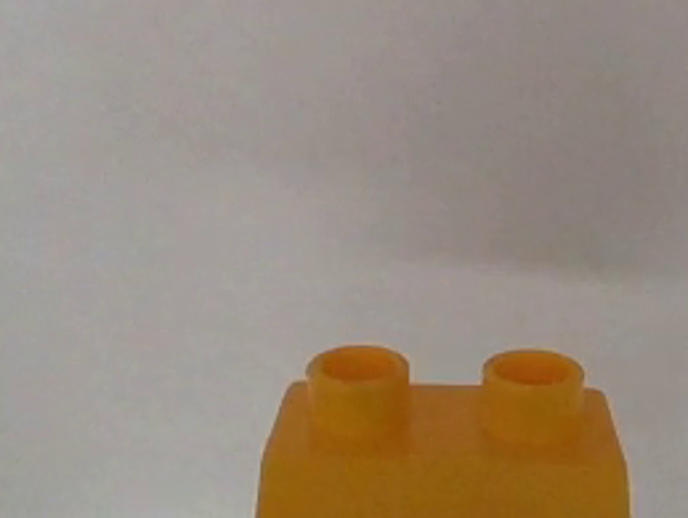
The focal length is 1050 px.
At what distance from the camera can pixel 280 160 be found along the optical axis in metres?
0.154

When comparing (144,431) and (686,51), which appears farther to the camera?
(144,431)

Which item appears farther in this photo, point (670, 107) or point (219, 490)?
point (219, 490)

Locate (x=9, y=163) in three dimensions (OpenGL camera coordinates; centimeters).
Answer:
(-5.0, 1.5, -16.2)

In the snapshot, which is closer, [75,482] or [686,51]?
[686,51]

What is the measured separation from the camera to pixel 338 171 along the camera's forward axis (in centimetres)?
15.3

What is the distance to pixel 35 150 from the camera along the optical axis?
161mm

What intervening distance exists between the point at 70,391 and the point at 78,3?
59mm

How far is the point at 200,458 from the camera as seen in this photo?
0.165 metres

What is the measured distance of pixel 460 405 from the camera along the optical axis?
0.323 feet

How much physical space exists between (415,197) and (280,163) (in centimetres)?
2.1

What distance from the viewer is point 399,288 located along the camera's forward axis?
155 millimetres

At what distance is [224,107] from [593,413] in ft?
0.263

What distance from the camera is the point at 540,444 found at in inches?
3.57

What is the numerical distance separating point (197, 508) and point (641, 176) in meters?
0.085

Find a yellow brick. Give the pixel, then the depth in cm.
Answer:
(431,463), 9.0 cm

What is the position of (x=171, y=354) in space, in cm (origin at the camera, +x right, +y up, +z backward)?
(-2.6, -1.5, -16.3)

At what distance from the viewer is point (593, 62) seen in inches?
5.67
